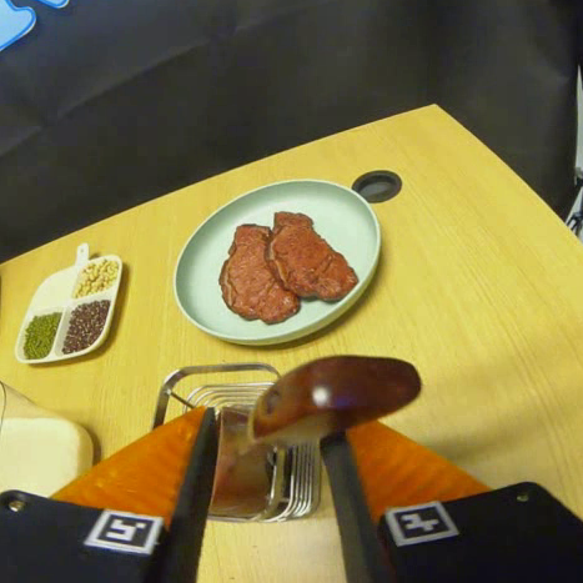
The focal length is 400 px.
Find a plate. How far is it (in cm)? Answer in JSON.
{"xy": [321, 200], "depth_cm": 39.7}
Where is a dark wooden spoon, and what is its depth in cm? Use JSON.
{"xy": [342, 390], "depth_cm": 7.5}
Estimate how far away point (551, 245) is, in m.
0.269
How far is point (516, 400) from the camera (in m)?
0.203
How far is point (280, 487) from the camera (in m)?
0.153
